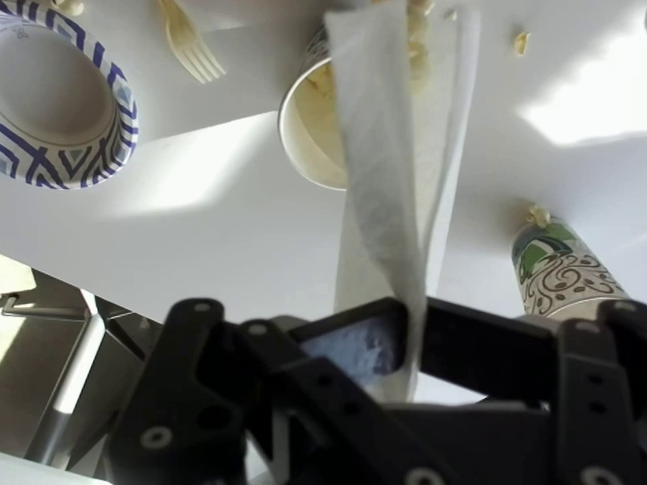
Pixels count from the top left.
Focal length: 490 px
The straight-line distance between the bowl at (47, 88) and the cup at (296, 135) is 22.3 cm.
The straight-line distance between point (482, 134) and point (60, 443) is 140.1 cm.
The camera sees the bowl at (47, 88) at a depth of 38.5 cm.
Point (435, 434) lies at roughly 7.8 cm from the camera.
